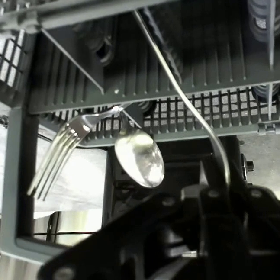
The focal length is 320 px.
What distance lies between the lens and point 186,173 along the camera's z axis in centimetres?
54.7

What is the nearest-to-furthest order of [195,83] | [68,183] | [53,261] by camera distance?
[53,261] < [195,83] < [68,183]

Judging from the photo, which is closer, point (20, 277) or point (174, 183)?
point (174, 183)

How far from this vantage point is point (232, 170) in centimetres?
15.0

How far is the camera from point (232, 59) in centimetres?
19.9

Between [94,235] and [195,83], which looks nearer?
[94,235]

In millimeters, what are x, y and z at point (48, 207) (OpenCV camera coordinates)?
(-317, 236, 1123)

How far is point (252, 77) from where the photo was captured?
193 millimetres

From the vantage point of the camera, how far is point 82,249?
0.095 meters

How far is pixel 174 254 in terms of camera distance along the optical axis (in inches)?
4.80

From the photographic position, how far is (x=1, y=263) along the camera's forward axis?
239.4 cm

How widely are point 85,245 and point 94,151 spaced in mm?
546

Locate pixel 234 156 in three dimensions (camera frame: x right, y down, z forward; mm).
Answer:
(161, 28, 534)

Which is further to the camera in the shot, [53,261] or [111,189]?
[111,189]

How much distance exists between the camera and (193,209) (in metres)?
0.123

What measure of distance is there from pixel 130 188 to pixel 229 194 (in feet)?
1.402

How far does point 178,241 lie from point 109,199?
17.57 inches

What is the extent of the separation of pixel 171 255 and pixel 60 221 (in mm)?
2355

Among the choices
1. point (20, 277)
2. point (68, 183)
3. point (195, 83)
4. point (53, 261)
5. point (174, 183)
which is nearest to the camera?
point (53, 261)

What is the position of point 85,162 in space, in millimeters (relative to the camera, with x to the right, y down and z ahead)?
(-117, 48, 699)

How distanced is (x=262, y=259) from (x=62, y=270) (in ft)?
0.187

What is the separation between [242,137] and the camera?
0.568m

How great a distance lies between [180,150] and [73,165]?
0.281 m
